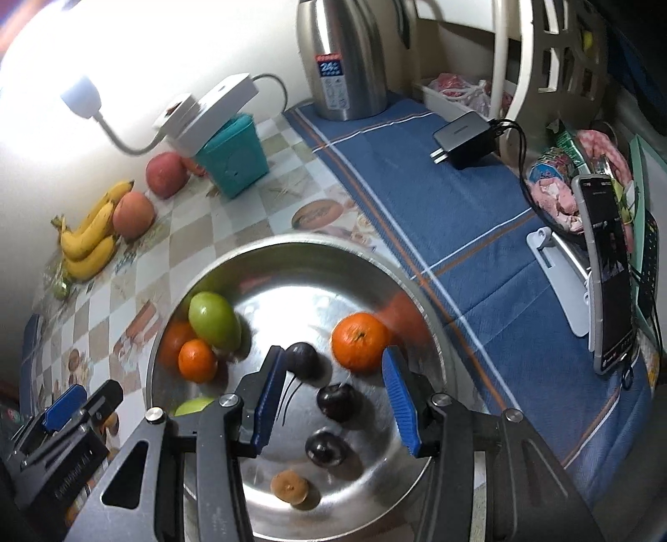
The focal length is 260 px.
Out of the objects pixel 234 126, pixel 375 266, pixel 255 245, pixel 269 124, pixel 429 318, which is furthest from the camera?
pixel 269 124

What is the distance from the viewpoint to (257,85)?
33.3 cm

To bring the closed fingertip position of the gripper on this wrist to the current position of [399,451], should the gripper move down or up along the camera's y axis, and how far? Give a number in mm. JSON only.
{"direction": "down", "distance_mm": 72}

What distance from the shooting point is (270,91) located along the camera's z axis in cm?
35.1

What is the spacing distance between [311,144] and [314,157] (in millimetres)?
39

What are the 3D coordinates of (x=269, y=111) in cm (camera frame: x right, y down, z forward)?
(-11.5, -32.4, 38.3)

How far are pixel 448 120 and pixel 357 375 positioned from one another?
1.247ft

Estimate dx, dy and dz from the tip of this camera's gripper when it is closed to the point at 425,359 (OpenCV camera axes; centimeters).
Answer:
(5.9, 1.0, 2.4)

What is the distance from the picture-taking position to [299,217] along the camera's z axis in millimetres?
253

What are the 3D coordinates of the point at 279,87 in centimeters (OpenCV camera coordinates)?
(-9.5, -35.8, 35.0)

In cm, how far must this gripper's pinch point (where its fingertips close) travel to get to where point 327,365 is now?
5.9

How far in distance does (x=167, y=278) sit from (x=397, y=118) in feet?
1.281

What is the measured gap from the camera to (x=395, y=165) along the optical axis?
26.7 centimetres

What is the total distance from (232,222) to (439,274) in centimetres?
22.4

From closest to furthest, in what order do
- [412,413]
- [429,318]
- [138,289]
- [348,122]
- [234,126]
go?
[412,413] < [429,318] < [234,126] < [138,289] < [348,122]

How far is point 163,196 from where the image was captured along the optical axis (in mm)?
331

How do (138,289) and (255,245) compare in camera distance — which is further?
(138,289)

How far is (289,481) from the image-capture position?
131mm

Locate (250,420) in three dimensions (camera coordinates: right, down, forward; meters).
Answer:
(-0.026, 0.042, 0.070)

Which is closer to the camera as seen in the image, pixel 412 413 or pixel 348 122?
pixel 412 413

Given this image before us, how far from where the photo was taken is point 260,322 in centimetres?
20.9

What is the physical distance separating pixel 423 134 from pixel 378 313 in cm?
27.1

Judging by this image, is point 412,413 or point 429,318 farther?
point 429,318

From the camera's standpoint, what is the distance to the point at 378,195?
9.82 inches

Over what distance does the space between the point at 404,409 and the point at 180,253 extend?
292 millimetres

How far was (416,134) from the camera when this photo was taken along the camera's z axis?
0.294 meters

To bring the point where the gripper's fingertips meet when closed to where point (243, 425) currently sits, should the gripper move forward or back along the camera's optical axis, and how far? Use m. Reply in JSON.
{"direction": "back", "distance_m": 0.061}
